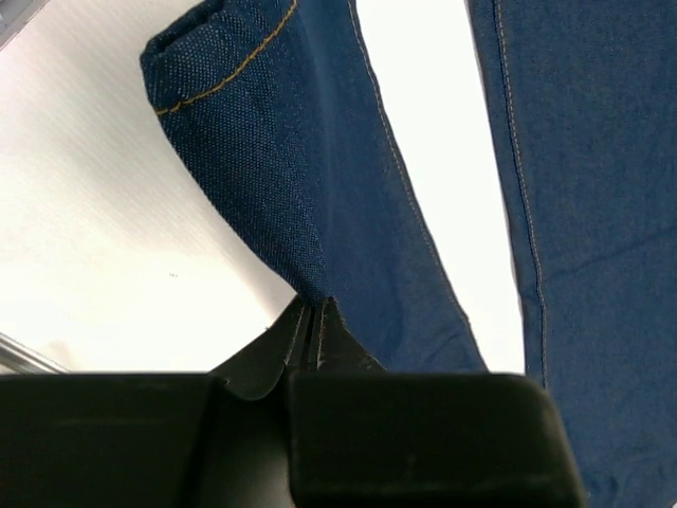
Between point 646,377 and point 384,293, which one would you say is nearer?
point 384,293

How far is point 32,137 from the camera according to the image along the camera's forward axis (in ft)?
0.779

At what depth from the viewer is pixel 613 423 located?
49.7 cm

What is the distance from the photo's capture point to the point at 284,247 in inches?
6.24

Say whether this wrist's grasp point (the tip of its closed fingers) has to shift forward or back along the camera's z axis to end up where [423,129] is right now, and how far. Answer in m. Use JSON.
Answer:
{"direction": "forward", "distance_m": 0.115}

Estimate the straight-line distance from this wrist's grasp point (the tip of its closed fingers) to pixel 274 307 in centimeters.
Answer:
18.4

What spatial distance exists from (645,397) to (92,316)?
1.897 ft

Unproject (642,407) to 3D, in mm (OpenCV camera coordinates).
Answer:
(369, 177, 485)

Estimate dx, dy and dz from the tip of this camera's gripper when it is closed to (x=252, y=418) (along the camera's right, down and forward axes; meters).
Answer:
(-0.003, 0.001, -0.103)

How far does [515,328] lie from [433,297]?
10.1 centimetres

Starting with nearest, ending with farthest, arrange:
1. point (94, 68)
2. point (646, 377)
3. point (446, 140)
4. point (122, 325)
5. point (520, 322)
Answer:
point (94, 68) < point (446, 140) < point (122, 325) < point (520, 322) < point (646, 377)

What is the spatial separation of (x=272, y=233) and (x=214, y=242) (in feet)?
0.471

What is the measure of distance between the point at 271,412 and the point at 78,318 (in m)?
0.316

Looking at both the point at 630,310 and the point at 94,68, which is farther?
the point at 630,310

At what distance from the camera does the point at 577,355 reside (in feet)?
1.349

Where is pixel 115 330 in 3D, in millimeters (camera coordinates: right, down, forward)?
(-167, 57, 321)

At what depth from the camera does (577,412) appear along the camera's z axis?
473 millimetres

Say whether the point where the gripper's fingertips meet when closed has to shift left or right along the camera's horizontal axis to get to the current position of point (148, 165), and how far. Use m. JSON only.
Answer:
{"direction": "left", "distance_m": 0.107}

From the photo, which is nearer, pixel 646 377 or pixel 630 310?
pixel 630 310

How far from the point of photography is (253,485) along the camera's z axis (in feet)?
0.191

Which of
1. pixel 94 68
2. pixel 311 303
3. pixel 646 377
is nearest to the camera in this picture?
pixel 311 303

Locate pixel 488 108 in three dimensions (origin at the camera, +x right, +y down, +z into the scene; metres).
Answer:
(0.100, -0.095, 0.261)

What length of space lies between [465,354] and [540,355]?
8.5 centimetres

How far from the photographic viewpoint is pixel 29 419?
1.27 inches

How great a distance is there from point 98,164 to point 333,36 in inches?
6.23

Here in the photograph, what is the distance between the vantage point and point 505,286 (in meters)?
0.348

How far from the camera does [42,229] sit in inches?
10.58
